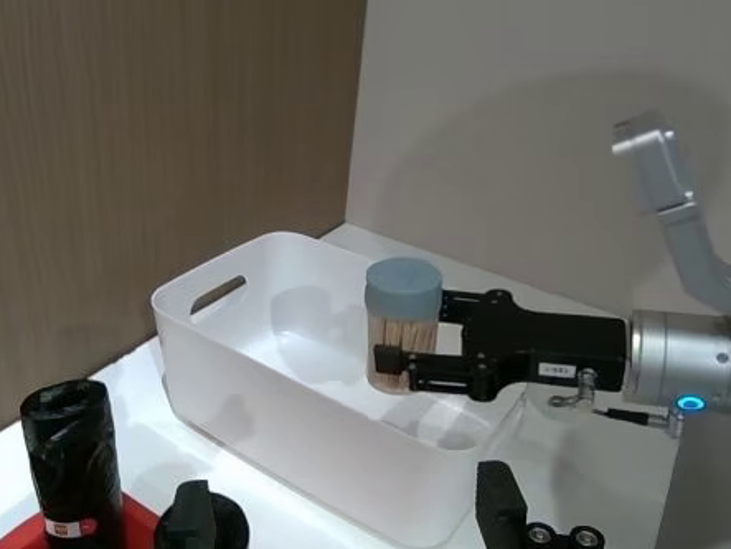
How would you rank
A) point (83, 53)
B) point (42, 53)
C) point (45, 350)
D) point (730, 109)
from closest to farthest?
point (42, 53) < point (83, 53) < point (45, 350) < point (730, 109)

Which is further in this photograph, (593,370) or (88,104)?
(88,104)

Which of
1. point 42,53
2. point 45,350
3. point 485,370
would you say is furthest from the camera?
point 45,350

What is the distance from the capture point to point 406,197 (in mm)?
896

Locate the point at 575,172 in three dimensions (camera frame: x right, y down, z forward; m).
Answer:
(0.241, -0.118, 0.770)

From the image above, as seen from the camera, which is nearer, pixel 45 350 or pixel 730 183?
pixel 45 350

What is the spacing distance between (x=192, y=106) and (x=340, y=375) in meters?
0.301

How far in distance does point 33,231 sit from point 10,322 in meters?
0.078

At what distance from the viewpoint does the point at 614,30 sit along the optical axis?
27.45 inches

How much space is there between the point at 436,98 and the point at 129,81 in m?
0.409

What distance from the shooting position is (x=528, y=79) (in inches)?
29.92

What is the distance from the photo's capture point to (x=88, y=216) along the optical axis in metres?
0.547

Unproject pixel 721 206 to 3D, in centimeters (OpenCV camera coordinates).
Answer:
(37.2, -7.1, 70.5)

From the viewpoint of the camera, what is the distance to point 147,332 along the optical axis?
2.176 ft

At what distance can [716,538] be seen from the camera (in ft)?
2.809

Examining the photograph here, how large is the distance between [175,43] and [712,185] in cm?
55.9

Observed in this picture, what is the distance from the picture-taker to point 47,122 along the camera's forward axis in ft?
1.580

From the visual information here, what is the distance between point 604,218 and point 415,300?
44.8cm

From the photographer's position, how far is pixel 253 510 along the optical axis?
1.617 feet

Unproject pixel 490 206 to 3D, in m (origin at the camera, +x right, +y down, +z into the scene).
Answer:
(0.157, -0.085, 0.838)

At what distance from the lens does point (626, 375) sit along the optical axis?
0.387 meters

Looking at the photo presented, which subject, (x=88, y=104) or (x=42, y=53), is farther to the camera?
(x=88, y=104)

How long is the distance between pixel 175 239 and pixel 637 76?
0.512 meters
